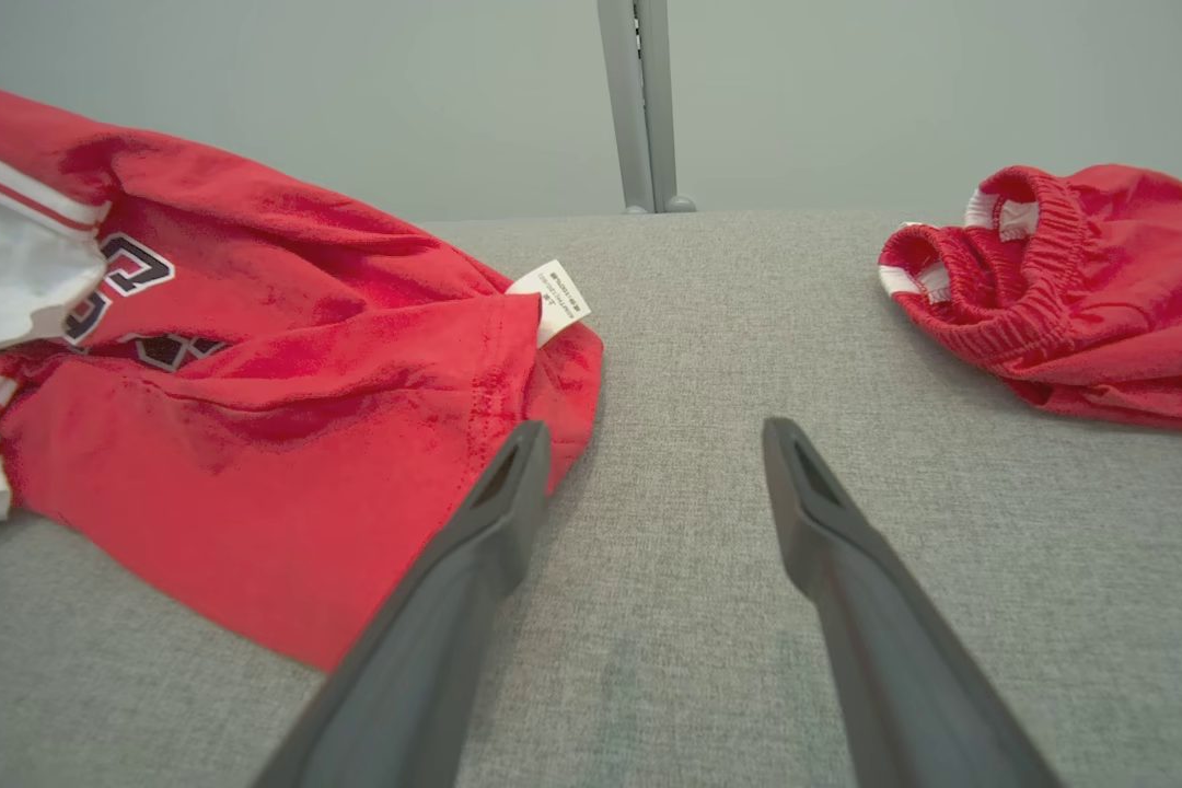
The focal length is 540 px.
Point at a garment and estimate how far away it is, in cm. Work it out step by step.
Pixel: (282, 386)
Edge pixels: (112, 555), (298, 183)
Apparent size = √((298 - 112)² + (555 - 183)²) = 416 px
Real size ≈ 14.9 cm
Distance = focal length · real size / apparent size = 540 · 14.9 / 416 = 19.3 cm
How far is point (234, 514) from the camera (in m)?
0.18
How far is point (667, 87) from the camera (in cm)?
58.7
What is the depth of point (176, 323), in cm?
20.7
